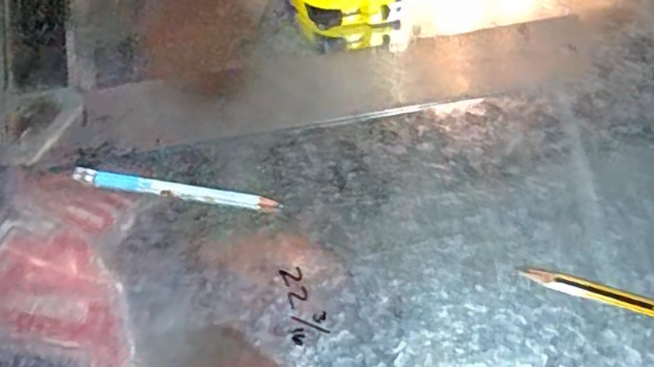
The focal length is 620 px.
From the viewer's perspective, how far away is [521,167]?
354mm

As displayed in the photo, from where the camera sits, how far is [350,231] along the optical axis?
1.171 feet

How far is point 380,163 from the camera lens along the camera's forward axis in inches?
14.37

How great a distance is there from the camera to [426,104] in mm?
367

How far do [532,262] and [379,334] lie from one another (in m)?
0.095

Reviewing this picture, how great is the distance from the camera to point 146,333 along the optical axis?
0.358m

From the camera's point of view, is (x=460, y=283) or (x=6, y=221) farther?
(x=6, y=221)

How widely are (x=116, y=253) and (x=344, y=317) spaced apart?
0.441 ft

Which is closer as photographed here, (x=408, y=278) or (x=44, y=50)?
(x=408, y=278)

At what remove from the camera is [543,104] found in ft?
1.182

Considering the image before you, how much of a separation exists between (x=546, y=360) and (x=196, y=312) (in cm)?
19.6

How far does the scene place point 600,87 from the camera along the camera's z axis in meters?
0.359

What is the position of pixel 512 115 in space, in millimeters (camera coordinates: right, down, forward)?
(110, -40, 361)

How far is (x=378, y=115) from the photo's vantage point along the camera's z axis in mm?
370

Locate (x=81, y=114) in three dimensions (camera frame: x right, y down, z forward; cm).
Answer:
(-14.2, -4.0, 38.1)

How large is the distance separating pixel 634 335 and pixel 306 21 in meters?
0.267

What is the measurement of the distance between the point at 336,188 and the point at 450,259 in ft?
0.255

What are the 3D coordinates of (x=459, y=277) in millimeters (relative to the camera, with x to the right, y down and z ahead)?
(75, 53, 345)

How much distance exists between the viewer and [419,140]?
0.364m

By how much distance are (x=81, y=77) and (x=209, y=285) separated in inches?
5.76
